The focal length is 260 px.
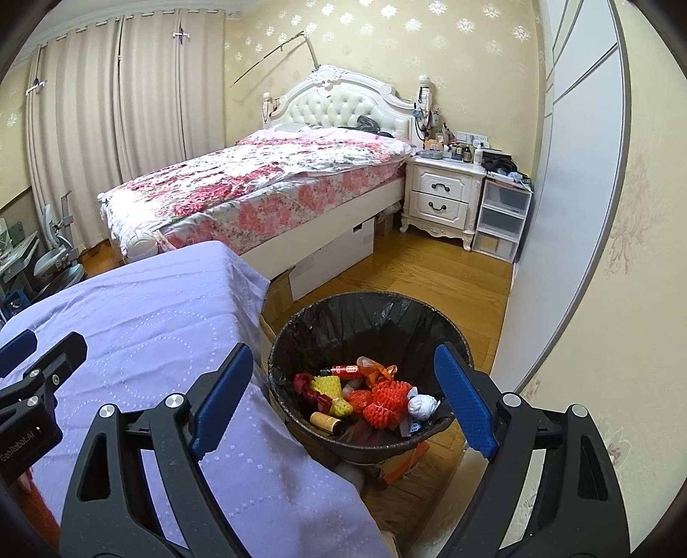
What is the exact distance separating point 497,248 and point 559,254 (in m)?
1.221

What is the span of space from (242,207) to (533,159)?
1888mm

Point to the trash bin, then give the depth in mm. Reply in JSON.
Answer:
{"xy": [301, 344], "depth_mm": 385}

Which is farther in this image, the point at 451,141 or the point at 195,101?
the point at 195,101

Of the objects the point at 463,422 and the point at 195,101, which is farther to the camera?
the point at 195,101

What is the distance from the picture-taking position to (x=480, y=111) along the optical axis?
1.466 meters

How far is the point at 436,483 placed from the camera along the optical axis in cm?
56.3

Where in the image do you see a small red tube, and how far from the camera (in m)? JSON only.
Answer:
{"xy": [344, 369], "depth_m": 0.401}

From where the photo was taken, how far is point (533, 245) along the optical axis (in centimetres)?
87.4

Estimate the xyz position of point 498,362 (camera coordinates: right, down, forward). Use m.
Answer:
(0.561, 0.311, 0.815)

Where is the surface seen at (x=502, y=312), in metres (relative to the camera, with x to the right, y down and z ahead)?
(0.791, 0.177, 1.152)

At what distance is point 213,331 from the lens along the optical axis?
26.2 centimetres

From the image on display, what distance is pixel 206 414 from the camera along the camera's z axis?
64 millimetres

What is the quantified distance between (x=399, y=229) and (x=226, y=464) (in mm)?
1876

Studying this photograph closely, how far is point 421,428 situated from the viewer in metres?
0.320

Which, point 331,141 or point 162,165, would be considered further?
point 162,165

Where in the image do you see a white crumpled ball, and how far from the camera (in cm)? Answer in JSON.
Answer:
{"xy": [423, 406], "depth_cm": 32.7}

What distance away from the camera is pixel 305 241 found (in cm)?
111.0

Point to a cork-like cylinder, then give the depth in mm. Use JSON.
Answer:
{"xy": [326, 422], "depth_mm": 315}

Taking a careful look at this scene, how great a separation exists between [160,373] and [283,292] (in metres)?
0.939

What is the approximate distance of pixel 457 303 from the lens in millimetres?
1228

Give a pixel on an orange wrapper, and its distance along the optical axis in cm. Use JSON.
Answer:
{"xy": [378, 369], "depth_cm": 36.2}
